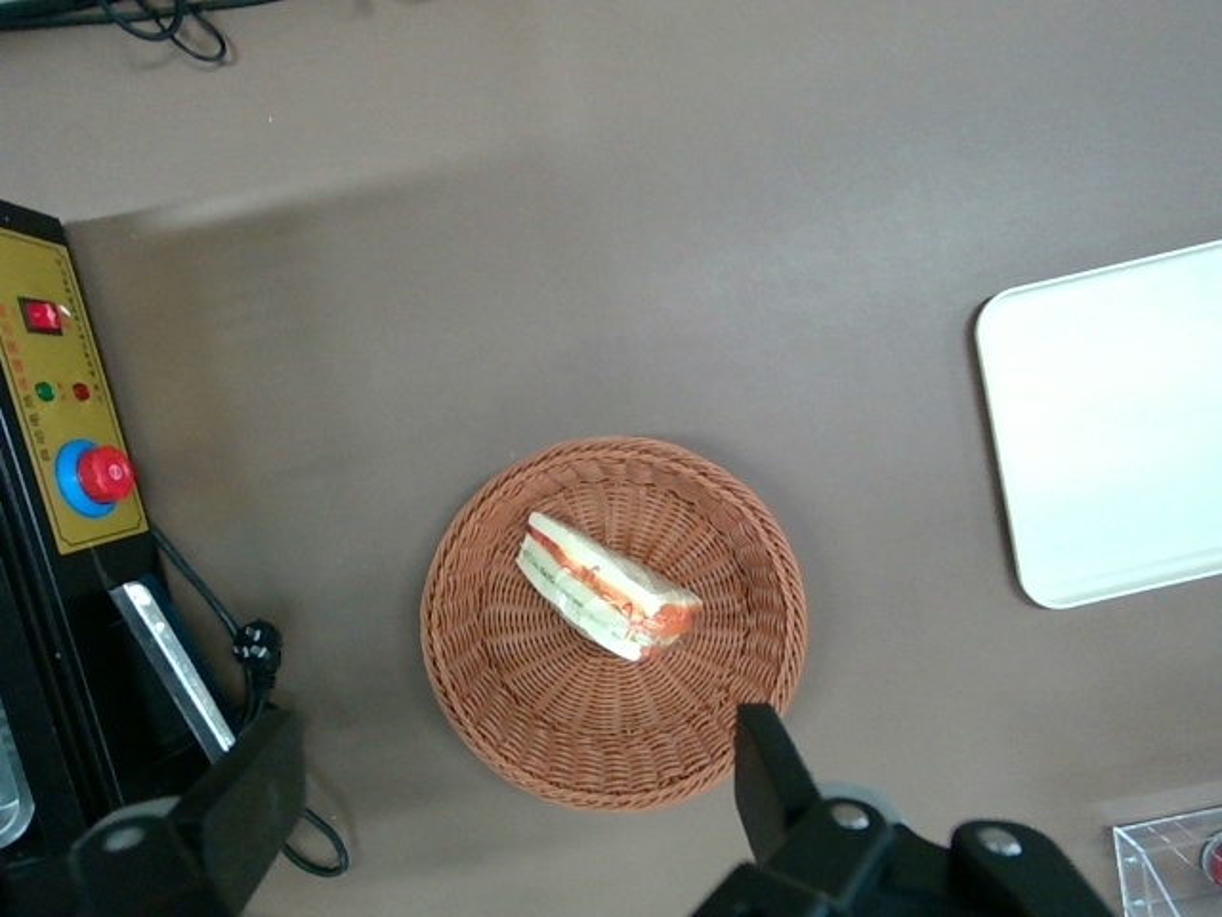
What are the camera-frame x, y, z coordinates of the sandwich, in cm? The axes are x right, y forward, z up.
Answer: (-0.7, 51.1, -8.5)
